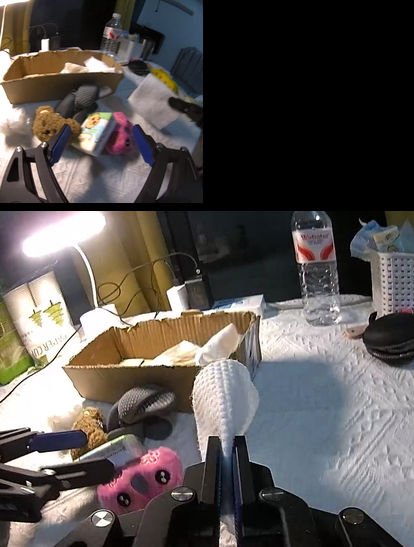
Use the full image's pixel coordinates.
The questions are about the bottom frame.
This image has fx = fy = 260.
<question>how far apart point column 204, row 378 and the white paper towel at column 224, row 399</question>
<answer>As the crow flies, point column 204, row 378 to the white paper towel at column 224, row 399 is 2.5 cm.</answer>
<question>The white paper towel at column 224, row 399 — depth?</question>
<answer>In camera coordinates, the white paper towel at column 224, row 399 has a depth of 13.4 cm.</answer>
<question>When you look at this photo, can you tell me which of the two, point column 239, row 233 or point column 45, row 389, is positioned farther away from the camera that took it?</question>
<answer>Between point column 239, row 233 and point column 45, row 389, the more distant from the lens is point column 239, row 233.</answer>
